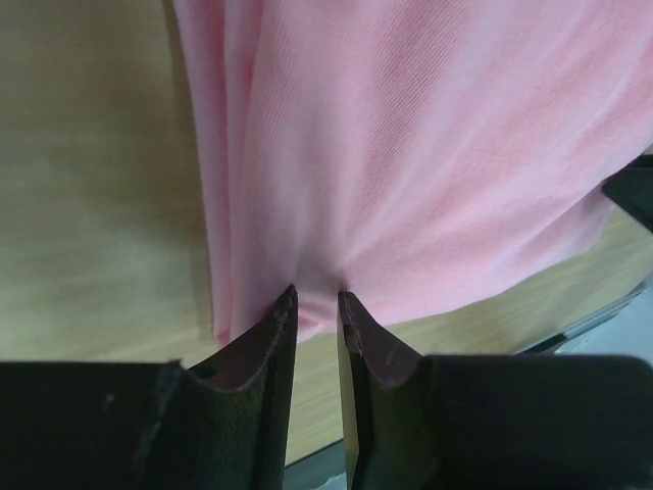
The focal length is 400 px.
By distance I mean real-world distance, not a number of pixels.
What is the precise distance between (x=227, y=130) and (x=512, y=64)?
87 mm

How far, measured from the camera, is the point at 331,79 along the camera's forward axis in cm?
9.4

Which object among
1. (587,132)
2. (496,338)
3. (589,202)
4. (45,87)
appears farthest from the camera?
(496,338)

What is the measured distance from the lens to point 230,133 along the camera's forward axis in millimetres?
98

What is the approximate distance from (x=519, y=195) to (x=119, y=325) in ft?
0.534

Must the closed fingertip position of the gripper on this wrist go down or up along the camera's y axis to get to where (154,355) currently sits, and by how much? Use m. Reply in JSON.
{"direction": "down", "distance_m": 0.022}

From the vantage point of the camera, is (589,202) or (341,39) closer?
(341,39)

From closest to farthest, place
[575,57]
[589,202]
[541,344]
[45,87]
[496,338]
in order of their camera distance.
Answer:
1. [45,87]
2. [575,57]
3. [589,202]
4. [496,338]
5. [541,344]

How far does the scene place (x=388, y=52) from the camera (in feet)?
0.315

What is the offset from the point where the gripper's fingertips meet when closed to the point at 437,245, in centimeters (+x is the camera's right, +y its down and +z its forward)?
(4.8, -1.9, 1.5)

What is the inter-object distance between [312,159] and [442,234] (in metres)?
0.077

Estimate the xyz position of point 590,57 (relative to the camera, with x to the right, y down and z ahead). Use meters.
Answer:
(0.090, -0.065, 0.135)

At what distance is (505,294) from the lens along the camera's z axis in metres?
0.305

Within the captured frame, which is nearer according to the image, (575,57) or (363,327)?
(363,327)

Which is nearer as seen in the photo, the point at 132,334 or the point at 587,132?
the point at 132,334

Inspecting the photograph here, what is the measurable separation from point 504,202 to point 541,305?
263 mm

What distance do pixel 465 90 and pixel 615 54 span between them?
71 millimetres

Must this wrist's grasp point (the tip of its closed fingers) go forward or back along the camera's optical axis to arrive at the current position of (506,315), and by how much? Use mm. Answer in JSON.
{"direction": "forward", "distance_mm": 200}

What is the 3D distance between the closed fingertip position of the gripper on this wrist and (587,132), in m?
0.131

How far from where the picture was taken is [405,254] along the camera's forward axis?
158 mm

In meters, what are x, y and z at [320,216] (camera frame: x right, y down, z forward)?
(-0.002, -0.009, 0.123)

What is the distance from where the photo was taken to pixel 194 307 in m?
0.140

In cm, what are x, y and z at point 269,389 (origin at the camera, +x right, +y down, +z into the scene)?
(-1.1, 2.6, 7.4)

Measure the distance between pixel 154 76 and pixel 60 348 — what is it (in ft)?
0.297

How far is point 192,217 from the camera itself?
113 mm

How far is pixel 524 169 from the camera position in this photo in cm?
15.9

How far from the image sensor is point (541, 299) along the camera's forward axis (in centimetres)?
36.9
